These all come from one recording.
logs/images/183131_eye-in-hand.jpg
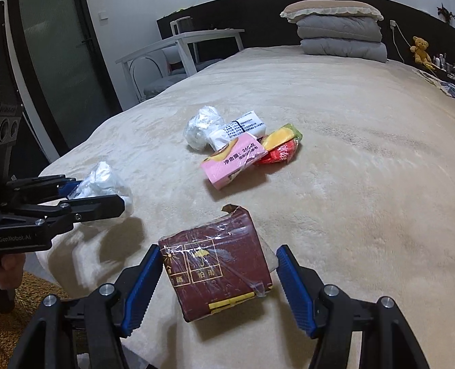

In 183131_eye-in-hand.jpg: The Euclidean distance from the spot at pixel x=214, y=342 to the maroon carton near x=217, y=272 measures 6.5 cm.
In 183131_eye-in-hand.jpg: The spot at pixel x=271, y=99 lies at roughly 37.2 cm from the camera.
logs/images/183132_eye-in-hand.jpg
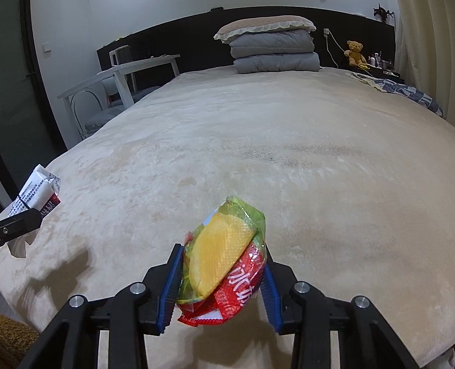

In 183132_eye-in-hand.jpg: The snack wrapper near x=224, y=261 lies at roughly 8.2 cm from the camera.
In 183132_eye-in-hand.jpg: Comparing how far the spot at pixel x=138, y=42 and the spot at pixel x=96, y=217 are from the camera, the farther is the spot at pixel x=138, y=42.
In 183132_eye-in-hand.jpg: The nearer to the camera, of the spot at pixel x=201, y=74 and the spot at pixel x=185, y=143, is the spot at pixel x=185, y=143.
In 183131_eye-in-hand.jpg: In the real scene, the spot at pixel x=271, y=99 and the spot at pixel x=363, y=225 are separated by 30.0 cm, point to point.
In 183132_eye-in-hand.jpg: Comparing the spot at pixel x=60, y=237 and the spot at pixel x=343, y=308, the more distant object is the spot at pixel x=60, y=237.
